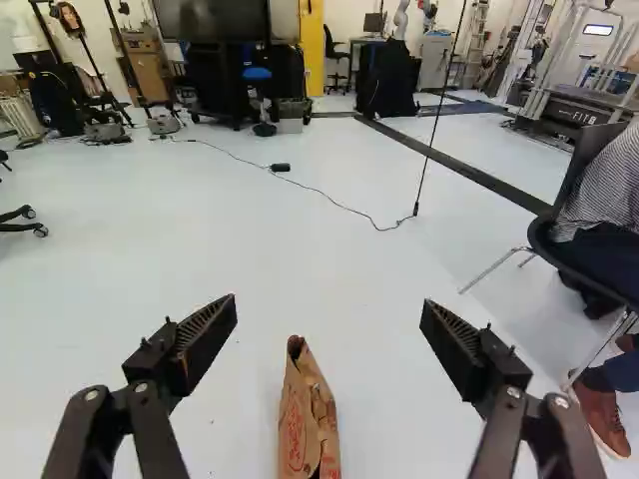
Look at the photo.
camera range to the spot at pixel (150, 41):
370.8 cm.
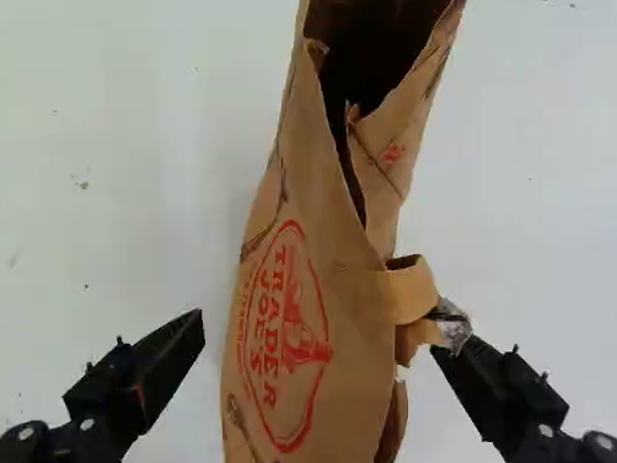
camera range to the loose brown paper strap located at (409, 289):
10.1 cm.
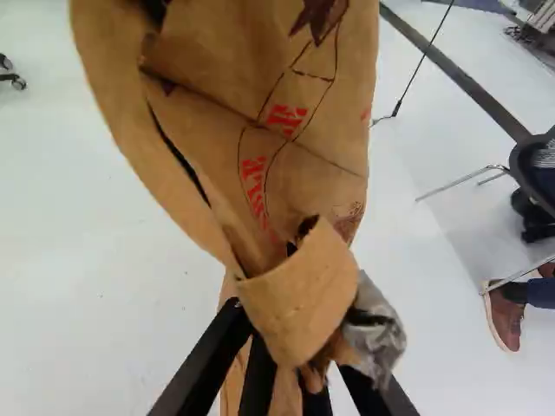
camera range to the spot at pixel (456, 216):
117.8 cm.
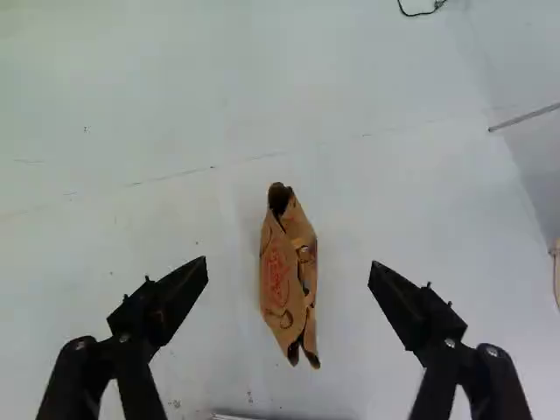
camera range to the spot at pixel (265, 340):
71.0 cm.
